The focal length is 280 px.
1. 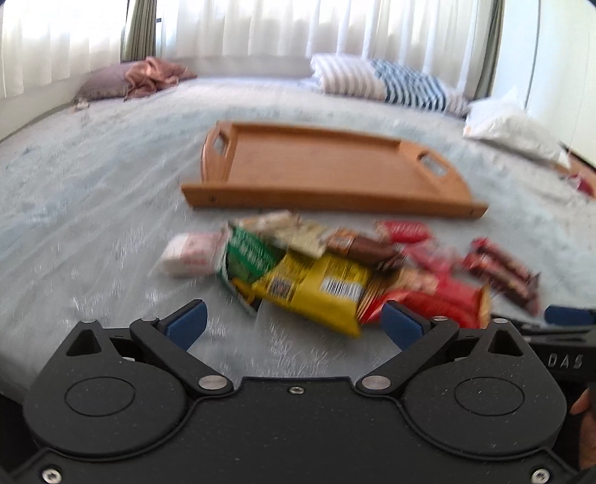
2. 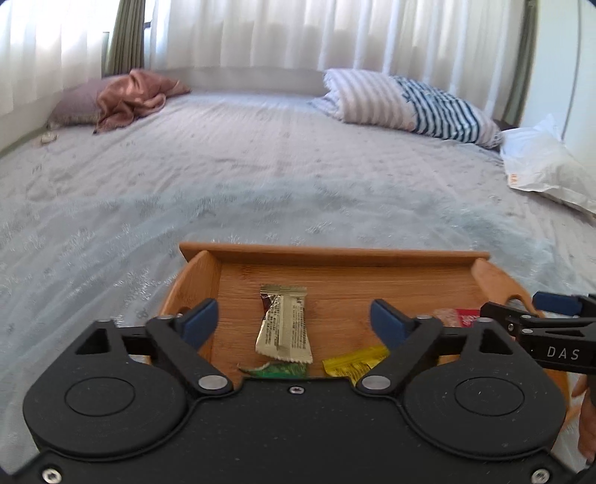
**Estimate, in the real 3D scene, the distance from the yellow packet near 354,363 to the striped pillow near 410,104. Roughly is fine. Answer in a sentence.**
The yellow packet near 354,363 and the striped pillow near 410,104 are 1063 mm apart.

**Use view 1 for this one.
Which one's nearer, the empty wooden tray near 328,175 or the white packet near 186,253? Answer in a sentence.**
Measured from the camera, the closer of the empty wooden tray near 328,175 and the white packet near 186,253 is the white packet.

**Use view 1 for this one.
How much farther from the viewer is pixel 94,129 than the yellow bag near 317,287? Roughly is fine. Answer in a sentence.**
Compared with the yellow bag near 317,287, pixel 94,129 is farther from the lens by 306 mm.

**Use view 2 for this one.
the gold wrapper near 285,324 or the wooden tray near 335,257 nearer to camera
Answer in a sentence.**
Measured from the camera, the closer of the gold wrapper near 285,324 and the wooden tray near 335,257 is the gold wrapper.

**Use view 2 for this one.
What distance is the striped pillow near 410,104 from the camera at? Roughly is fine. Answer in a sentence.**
Relative to the camera, the striped pillow near 410,104 sits at a depth of 953 mm.

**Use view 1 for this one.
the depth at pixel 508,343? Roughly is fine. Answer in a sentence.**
The range from the camera to pixel 508,343 is 68 mm.

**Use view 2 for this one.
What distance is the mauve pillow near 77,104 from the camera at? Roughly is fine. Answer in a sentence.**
The distance between the lens and the mauve pillow near 77,104 is 699 mm.

